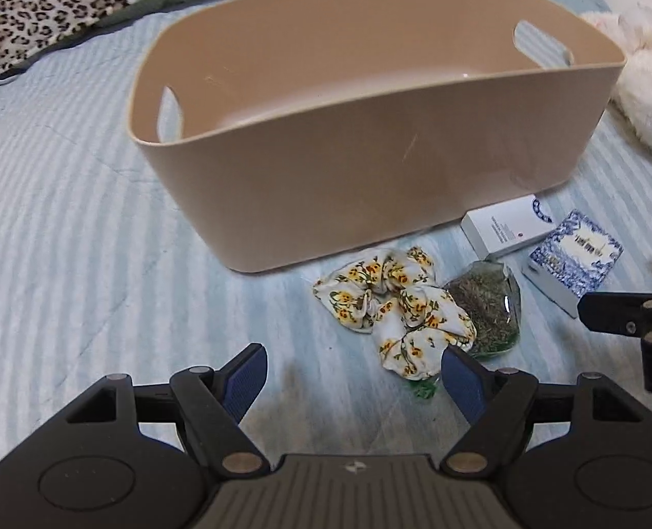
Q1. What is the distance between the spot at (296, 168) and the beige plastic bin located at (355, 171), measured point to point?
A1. 1.1 inches

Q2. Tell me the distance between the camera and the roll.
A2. I can't see the roll here.

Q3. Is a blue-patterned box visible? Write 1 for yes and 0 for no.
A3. 1

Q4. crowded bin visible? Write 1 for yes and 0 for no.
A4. 0

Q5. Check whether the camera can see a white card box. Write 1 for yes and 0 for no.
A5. 1

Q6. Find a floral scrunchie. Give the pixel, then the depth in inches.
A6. (401, 308), 7.4 inches

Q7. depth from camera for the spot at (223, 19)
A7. 10.1 inches

